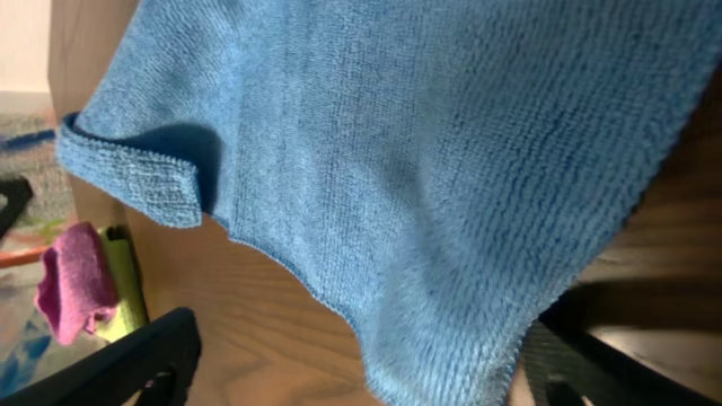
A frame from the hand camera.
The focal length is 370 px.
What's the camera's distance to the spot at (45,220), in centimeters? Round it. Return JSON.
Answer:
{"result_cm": 96}
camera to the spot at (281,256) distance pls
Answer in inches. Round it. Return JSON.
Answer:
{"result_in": 7}
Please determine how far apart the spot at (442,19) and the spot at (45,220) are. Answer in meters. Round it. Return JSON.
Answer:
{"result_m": 1.22}
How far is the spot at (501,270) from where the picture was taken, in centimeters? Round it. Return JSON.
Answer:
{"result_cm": 7}
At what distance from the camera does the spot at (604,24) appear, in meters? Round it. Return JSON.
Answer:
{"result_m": 0.07}
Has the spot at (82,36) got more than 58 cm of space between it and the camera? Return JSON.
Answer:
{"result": false}
